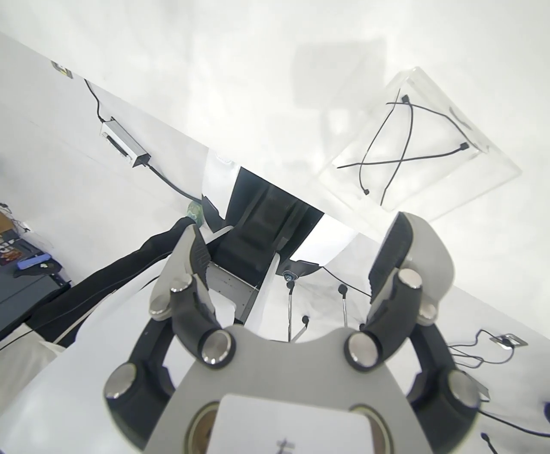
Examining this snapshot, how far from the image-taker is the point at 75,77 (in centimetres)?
106.4

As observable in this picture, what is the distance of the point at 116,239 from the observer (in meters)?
2.013

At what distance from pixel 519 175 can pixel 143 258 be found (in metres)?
1.342

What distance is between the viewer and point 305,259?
2.473 ft

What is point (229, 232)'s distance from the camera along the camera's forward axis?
2.173ft

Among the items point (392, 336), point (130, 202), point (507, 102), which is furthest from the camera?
point (130, 202)

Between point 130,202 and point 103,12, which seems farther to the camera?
point 130,202

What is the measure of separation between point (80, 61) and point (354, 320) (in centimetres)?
181.0

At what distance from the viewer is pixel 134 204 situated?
1578 millimetres

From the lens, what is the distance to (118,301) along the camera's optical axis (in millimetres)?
277

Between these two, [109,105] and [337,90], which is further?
[109,105]

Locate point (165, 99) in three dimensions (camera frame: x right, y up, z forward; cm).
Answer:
(-13.8, 12.4, 20.9)

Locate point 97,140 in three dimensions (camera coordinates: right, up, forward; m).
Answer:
(-1.313, 0.486, 1.295)

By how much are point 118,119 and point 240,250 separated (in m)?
1.206

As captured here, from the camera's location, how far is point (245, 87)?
0.582 ft

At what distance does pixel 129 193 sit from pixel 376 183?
6.249 feet

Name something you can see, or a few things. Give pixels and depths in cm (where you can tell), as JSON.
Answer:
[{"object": "grey power box", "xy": [125, 143], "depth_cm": 114.6}, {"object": "clear shallow tray", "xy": [438, 189]}]

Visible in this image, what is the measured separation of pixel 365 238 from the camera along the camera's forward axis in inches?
41.34
